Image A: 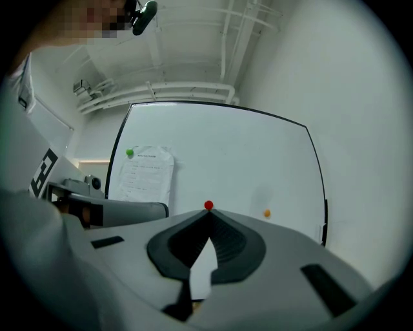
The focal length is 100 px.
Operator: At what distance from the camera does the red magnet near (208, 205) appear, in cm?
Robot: Approximately 30.1 centimeters
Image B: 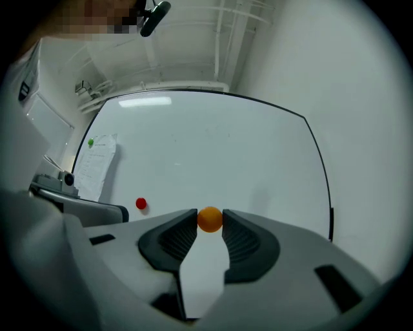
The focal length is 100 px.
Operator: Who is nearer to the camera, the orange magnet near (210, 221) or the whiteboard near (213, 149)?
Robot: The orange magnet
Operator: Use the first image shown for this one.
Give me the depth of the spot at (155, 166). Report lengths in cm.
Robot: Approximately 31.2 centimeters
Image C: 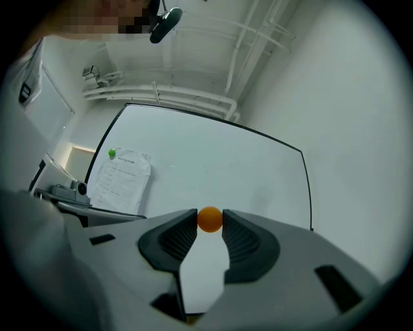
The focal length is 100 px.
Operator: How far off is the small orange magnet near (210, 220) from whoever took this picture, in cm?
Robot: Approximately 10.3 centimeters
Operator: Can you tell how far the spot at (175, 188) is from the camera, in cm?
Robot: Approximately 30.5 centimeters
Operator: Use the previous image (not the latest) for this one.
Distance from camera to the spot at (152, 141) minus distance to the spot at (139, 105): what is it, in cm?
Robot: Approximately -4.7 centimeters
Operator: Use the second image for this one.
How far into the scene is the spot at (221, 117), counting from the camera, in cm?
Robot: Approximately 33.6 centimeters
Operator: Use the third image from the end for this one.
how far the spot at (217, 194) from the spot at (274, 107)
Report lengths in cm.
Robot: Approximately 128.9 centimeters
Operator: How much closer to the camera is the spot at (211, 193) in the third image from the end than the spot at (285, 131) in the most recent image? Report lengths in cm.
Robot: 52.5 centimeters
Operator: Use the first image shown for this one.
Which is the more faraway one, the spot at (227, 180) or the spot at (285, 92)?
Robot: The spot at (285, 92)
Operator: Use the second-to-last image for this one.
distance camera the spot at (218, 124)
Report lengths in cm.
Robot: Approximately 32.1 centimeters
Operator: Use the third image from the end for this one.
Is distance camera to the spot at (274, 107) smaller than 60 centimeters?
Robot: Nope
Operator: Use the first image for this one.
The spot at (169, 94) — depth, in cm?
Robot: Approximately 141.6 centimeters
